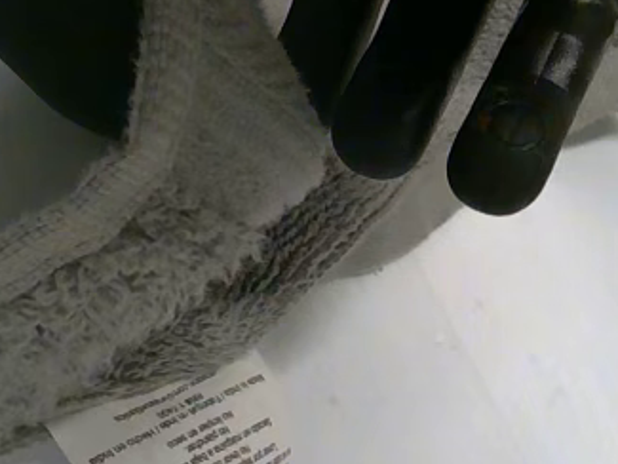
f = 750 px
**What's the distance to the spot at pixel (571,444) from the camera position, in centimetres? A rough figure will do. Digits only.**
23

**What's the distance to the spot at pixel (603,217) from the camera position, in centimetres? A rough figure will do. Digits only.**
30

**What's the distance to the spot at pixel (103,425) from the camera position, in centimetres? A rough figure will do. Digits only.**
14

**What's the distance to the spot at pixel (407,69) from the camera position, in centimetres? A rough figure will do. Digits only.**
12

